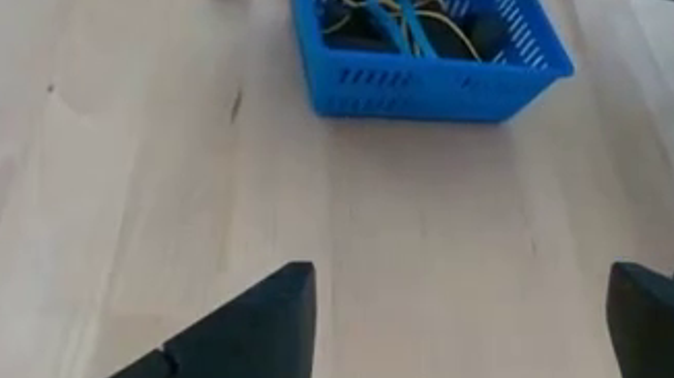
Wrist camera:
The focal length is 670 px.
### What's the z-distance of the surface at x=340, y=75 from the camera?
34.0cm.

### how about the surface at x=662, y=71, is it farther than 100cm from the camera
No.

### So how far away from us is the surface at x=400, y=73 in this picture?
34.4cm.

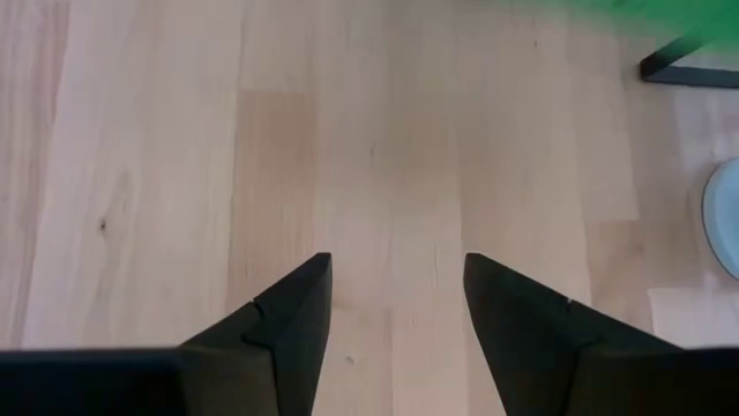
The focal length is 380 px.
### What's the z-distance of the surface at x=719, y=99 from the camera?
30.5cm.

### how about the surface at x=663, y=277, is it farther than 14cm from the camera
Yes.

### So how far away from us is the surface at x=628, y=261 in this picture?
26.3cm.

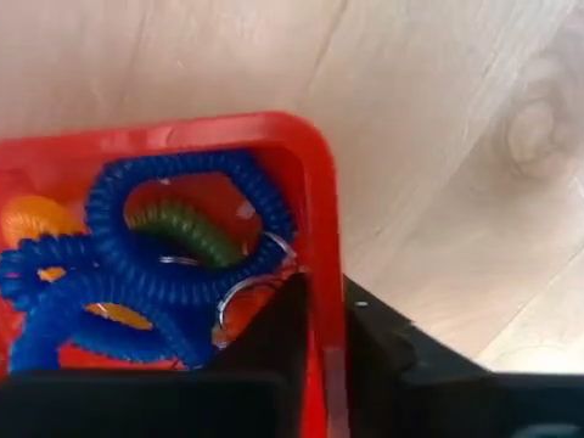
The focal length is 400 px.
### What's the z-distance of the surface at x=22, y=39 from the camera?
10.7cm.

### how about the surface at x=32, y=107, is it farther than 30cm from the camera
No.

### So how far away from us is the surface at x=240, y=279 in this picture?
11.6cm.

